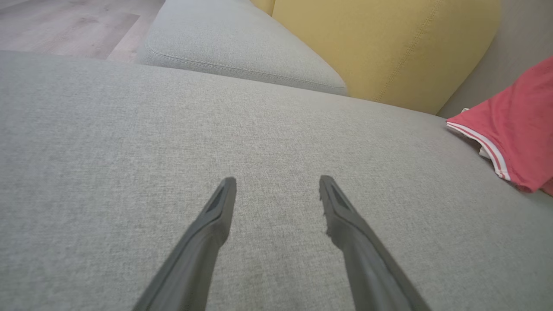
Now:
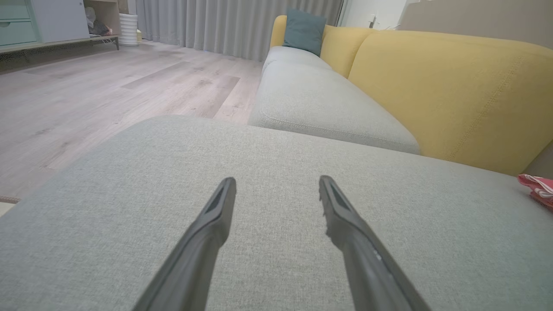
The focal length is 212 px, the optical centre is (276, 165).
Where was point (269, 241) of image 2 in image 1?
[74, 292]
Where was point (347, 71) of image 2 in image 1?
[271, 7]
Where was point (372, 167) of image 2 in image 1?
[296, 112]
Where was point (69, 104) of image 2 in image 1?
out of view
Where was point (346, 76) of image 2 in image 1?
[269, 12]
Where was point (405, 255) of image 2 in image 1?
hidden
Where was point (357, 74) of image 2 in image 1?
[281, 10]
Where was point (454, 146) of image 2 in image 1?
[381, 86]
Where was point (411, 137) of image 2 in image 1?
[340, 79]
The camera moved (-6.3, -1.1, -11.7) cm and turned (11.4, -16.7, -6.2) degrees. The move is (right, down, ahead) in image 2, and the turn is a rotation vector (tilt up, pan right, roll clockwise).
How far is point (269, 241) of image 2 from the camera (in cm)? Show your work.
Same point in image 1: (74, 292)
Lens distortion: too large to triangulate
Depth by eye ≈ 21.7 cm
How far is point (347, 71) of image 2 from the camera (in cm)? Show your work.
Same point in image 1: (271, 7)
Lens distortion: small
Without the rotation = (271, 7) rotated by (-11.4, 16.7, 6.2) degrees = (345, 63)
Shift in y = 63 - 71 = -8 px, too small to triangulate
Depth by eye ≈ 159.4 cm
